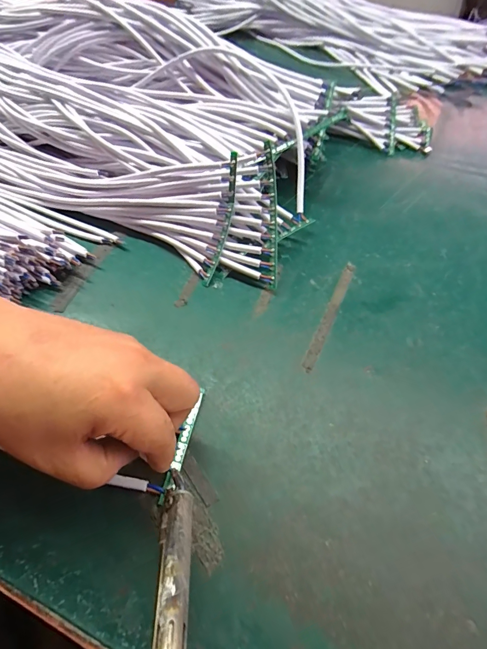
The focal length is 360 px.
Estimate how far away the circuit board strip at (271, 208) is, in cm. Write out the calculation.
Opposite edges: (270, 142), (274, 289)
True size: about 13.7 cm
Size in the image = sqrt((274 - 270)^2 + (289 - 142)^2) = 147 px
Depth = focal length * true size / size in the image = 360 * 13.7 / 147 = 33.6 cm
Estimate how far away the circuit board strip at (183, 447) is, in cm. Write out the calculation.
Opposite edges: (202, 389), (159, 504)
True size: about 8.3 cm
Size in the image = sqrt((202 - 159)^2 + (504 - 389)^2) = 123 px
Depth = focal length * true size / size in the image = 360 * 8.3 / 123 = 24.3 cm
